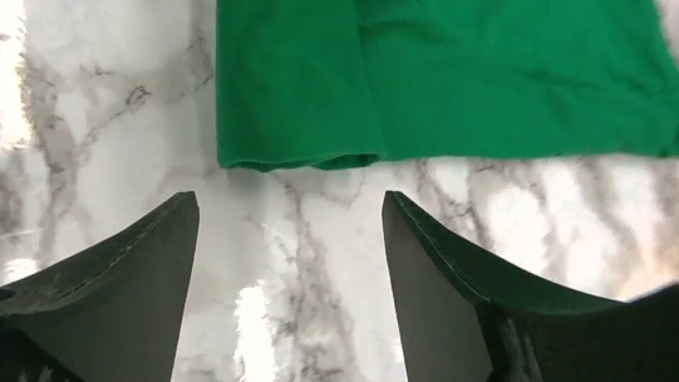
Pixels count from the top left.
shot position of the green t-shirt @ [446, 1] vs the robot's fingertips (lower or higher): higher
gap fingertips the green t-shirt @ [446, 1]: 18.7cm
